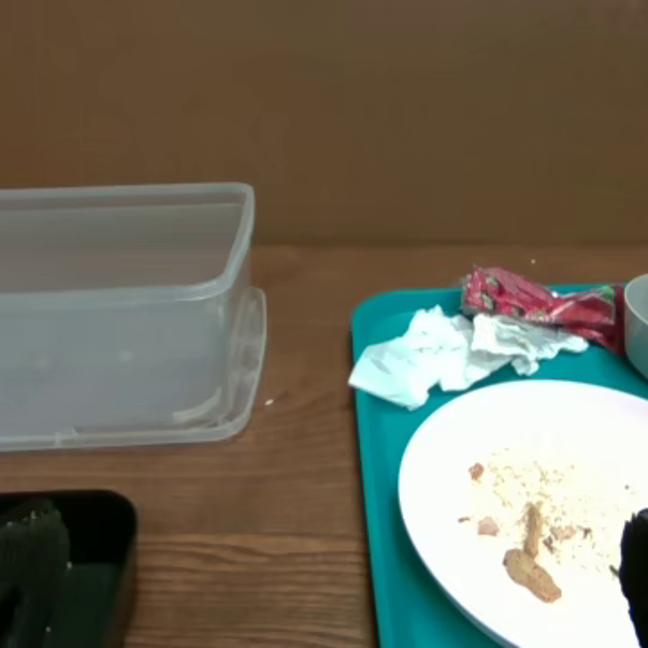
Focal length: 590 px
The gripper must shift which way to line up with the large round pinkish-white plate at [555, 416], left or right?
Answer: right
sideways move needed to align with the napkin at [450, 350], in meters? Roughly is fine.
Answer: right by 0.07
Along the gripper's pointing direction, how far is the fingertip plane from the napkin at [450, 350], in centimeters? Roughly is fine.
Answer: 29
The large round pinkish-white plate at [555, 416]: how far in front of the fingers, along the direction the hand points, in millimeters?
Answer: 216
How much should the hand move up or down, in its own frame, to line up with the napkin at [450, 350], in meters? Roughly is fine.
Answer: down by 0.12
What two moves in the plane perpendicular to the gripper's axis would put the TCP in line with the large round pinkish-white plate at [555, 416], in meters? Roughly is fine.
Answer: right by 0.12, then down by 0.13
